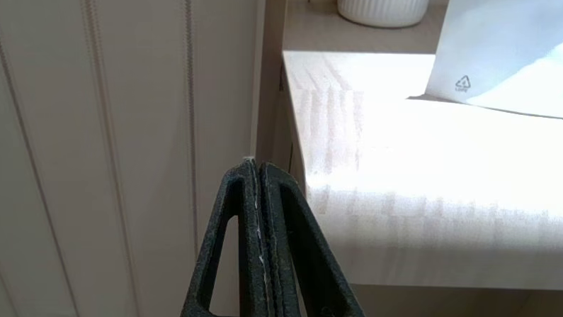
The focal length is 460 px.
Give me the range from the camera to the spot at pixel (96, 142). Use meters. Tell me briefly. The estimated depth of the spot at pixel (96, 142) from the camera is 0.586 m.
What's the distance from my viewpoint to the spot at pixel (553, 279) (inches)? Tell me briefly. The spot at pixel (553, 279) appears at a camera distance of 11.7 in.
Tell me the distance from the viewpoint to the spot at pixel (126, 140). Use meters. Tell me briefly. The distance from the camera to the spot at pixel (126, 140) is 0.592 m.
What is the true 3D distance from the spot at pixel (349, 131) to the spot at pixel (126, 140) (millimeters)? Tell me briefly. distance from the spot at pixel (349, 131) to the spot at pixel (126, 140) is roughly 376 mm
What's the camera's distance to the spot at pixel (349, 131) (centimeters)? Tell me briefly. Looking through the camera, the spot at pixel (349, 131) is about 31.0 cm away.
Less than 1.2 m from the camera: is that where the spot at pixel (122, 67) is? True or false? true
